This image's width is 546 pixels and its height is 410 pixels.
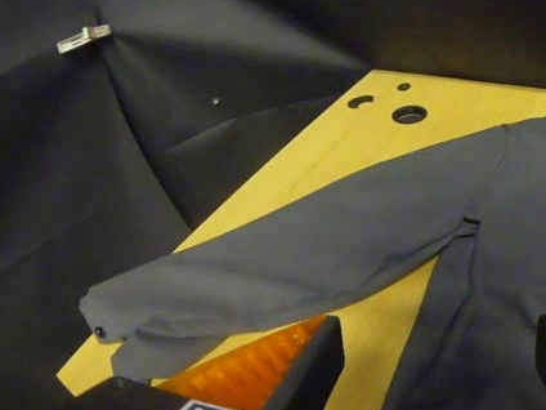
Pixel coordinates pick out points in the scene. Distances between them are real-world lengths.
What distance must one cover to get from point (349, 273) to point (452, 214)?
12.3cm

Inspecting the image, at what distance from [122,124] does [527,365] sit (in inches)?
30.72

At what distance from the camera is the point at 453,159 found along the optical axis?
1.461 feet

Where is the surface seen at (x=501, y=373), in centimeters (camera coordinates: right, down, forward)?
(14.9, 14.8, 24.7)

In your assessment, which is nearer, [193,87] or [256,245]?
[256,245]

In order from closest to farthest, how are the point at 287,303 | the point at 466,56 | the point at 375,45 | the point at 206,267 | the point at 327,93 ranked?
the point at 287,303, the point at 206,267, the point at 466,56, the point at 375,45, the point at 327,93

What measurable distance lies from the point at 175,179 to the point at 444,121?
553 millimetres

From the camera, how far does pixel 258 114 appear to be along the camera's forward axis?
83.1cm

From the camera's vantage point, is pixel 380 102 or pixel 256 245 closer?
pixel 256 245

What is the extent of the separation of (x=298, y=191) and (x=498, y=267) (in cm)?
28.6

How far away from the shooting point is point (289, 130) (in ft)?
2.762

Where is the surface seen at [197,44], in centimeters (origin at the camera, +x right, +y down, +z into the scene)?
(-16.4, -32.6, 73.1)

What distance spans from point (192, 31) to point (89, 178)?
37.3 centimetres

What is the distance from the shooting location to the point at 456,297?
314 mm

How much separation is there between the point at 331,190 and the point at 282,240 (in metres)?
0.094

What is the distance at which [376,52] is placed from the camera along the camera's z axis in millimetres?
643

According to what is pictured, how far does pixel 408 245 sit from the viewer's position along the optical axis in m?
0.378

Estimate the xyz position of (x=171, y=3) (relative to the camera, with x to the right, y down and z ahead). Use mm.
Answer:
(-225, -399, 685)

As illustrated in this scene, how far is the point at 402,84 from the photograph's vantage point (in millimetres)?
670

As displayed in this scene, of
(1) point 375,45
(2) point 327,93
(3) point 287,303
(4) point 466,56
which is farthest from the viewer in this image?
(2) point 327,93

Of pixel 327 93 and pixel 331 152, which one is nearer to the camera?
pixel 331 152

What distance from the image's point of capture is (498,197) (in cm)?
37.8

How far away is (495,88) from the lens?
0.562 meters
